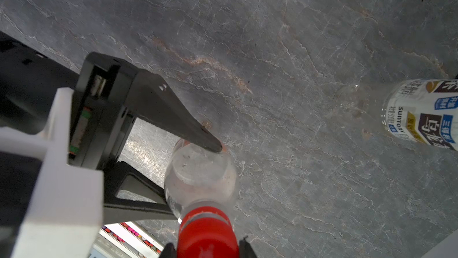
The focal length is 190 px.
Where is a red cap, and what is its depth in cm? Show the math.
Pixel: (208, 245)
Edges: (177, 250), (238, 250)
Span in pixels = 238 - 177 = 61 px
Physical span ≈ 2.8 cm
Depth = focal length · physical span / span in pixels = 190 · 2.8 / 61 = 8.7 cm
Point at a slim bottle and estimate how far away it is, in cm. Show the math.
Pixel: (427, 111)
Edges: (409, 80), (409, 140)
Span in pixels = 140 - 80 = 60 px
Physical span ≈ 6.3 cm
Depth = focal length · physical span / span in pixels = 190 · 6.3 / 60 = 19.9 cm
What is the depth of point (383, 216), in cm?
38.6
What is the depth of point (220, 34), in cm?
29.0
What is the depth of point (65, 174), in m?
0.07
